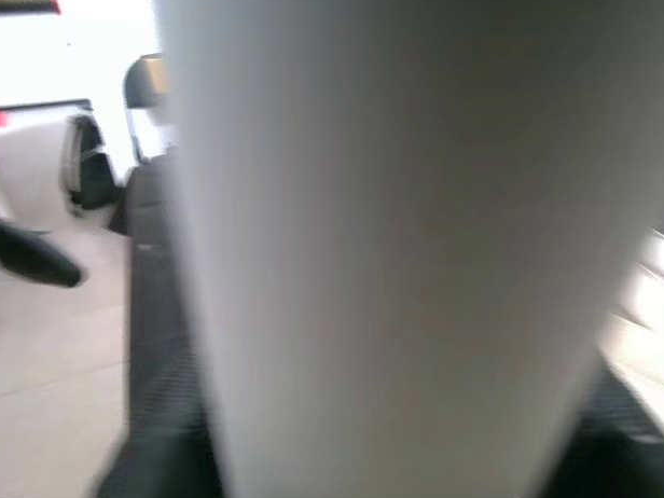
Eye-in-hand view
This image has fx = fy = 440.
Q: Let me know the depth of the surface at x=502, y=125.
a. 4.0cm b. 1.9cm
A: a. 4.0cm
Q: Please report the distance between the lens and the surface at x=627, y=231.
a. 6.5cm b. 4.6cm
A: b. 4.6cm
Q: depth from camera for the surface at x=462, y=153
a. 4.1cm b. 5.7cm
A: a. 4.1cm
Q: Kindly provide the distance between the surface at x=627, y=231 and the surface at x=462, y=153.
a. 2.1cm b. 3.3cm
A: a. 2.1cm
